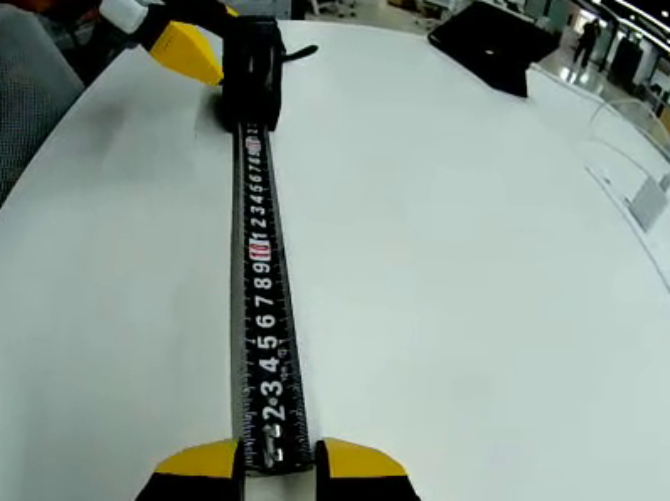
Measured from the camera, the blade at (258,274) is 16.1 cm away.
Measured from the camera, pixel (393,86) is 37.2 cm away.
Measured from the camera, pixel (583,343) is 18.2 cm away.
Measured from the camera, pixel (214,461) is 7.9 cm away.
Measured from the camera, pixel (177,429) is 11.9 cm away.
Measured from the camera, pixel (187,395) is 13.0 cm away.
